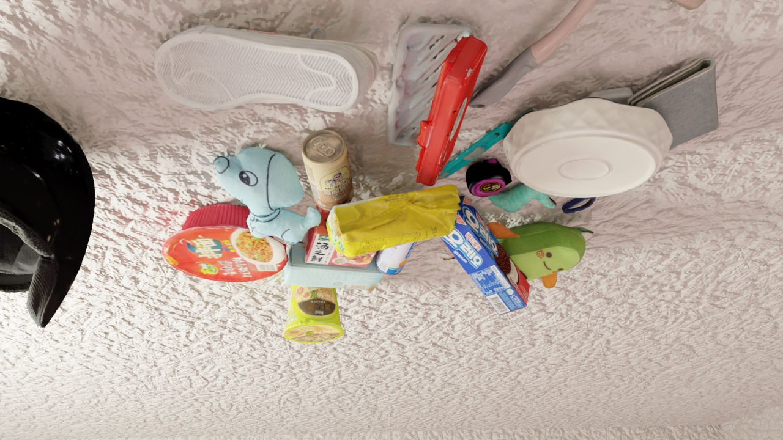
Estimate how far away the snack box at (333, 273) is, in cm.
101.6
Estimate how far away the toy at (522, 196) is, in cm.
86.4
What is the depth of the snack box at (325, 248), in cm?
93.1
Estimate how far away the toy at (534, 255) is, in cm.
97.4
